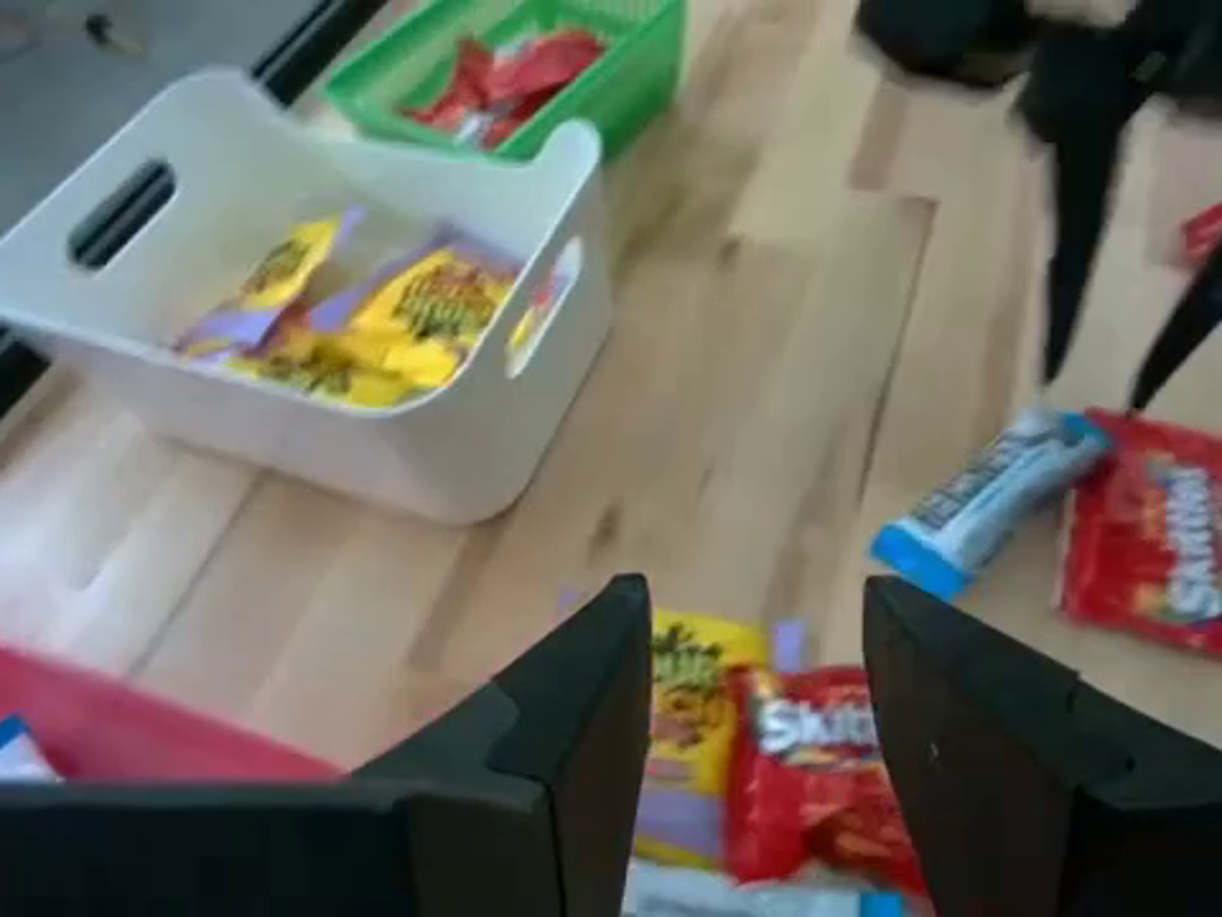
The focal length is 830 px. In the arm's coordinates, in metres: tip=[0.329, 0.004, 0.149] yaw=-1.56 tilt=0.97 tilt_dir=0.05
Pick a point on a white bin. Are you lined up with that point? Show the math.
White bin: pixel (245, 383)
Where the gripper would land, going straight down: (757, 829)
Error right in the picture ≈ -0.145 m
Error up in the picture ≈ 0.112 m
Picture right, in the arm's axes = (cos(yaw), sin(yaw)) = (cos(-1.56), sin(-1.56)) = (0.011, -1.000)
Picture up, in the arm's axes = (-sin(yaw), cos(yaw)) = (1.000, 0.011)
Move = error right · picture right + error up · picture up = -0.145 · (0.011, -1.000) + 0.112 · (1.000, 0.011) = (0.110, 0.146) m
Target = tip + move = (0.329, 0.004) + (0.110, 0.146) = (0.439, 0.150) m
Distance to move = √(0.110² + 0.146²) = 0.183 m
Lined up (within 0.02 m)? 0.183 ≥ 0.02, so no
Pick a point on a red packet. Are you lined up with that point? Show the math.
Red packet: pixel (818, 762)
Where the gripper would land, going straight down: (757, 829)
Error right in the picture ≈ 0.017 m
Error up in the picture ≈ 0.017 m
Picture right, in the arm's axes = (cos(yaw), sin(yaw)) = (cos(-1.56), sin(-1.56)) = (0.011, -1.000)
Picture up, in the arm's axes = (-sin(yaw), cos(yaw)) = (1.000, 0.011)
Move = error right · picture right + error up · picture up = 0.017 · (0.011, -1.000) + 0.017 · (1.000, 0.011) = (0.017, -0.017) m
Target = tip + move = (0.329, 0.004) + (0.017, -0.017) = (0.346, -0.013) m
Distance to move = √(0.017² + (-0.017)²) = 0.024 m
Lined up (within 0.02 m)? 0.024 ≥ 0.02, so no
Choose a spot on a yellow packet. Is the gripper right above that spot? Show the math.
Yellow packet: pixel (691, 686)
Where the gripper would land, going straight down: (757, 829)
Error right in the picture ≈ -0.018 m
Error up in the picture ≈ 0.041 m
Picture right, in the arm's axes = (cos(yaw), sin(yaw)) = (cos(-1.56), sin(-1.56)) = (0.011, -1.000)
Picture up, in the arm's axes = (-sin(yaw), cos(yaw)) = (1.000, 0.011)
Move = error right · picture right + error up · picture up = -0.018 · (0.011, -1.000) + 0.041 · (1.000, 0.011) = (0.041, 0.018) m
Target = tip + move = (0.329, 0.004) + (0.041, 0.018) = (0.370, 0.022) m
Distance to move = √(0.041² + 0.018²) = 0.045 m
Lined up (within 0.02 m)? 0.045 ≥ 0.02, so no
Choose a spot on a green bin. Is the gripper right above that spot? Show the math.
Green bin: pixel (602, 75)
Where the gripper would land, going straight down: (757, 829)
Error right in the picture ≈ -0.053 m
Error up in the picture ≈ 0.305 m
Picture right, in the arm's axes = (cos(yaw), sin(yaw)) = (cos(-1.56), sin(-1.56)) = (0.011, -1.000)
Picture up, in the arm's axes = (-sin(yaw), cos(yaw)) = (1.000, 0.011)
Move = error right · picture right + error up · picture up = -0.053 · (0.011, -1.000) + 0.305 · (1.000, 0.011) = (0.304, 0.056) m
Target = tip + move = (0.329, 0.004) + (0.304, 0.056) = (0.633, 0.060) m
Distance to move = √(0.304² + 0.056²) = 0.309 m
Lined up (within 0.02 m)? 0.309 ≥ 0.02, so no
